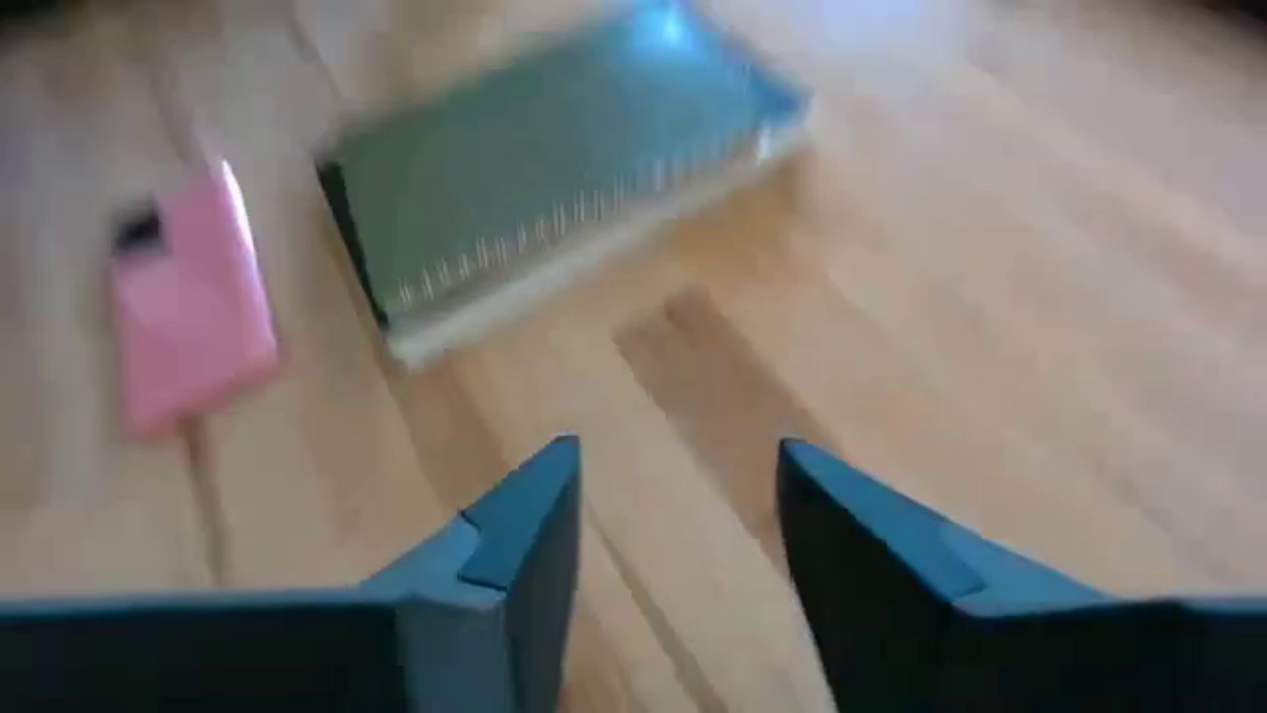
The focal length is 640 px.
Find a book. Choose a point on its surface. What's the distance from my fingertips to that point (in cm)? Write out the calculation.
Where the fingertips would meet: at (696, 465), depth: about 10.9 cm
Book: at (507, 181), depth: about 25.9 cm
Forward = object depth - fingertip depth = 25.9 - 10.9 = 15.0 cm
Right of the fingertips: about -6.2 cm
Down from the fingertips: about -9.0 cm
Distance = sqrt(forward^2 + right^2 + down^2) = sqrt(15.0^2 + (-6.2)^2 + (-9.0)^2) = 18.6 cm
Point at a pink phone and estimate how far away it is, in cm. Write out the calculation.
Location: (187, 284)
Opposite edges: (115, 316), (263, 279)
Apparent size = sqrt((263 - 115)^2 + (316 - 279)^2) = 153 px
Real size: about 7.6 cm
Distance = focal length * real size / apparent size = 640 * 7.6 / 153 = 31.8 cm
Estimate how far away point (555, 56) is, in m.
0.293
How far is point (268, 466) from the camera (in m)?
0.250
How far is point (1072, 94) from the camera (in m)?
0.277
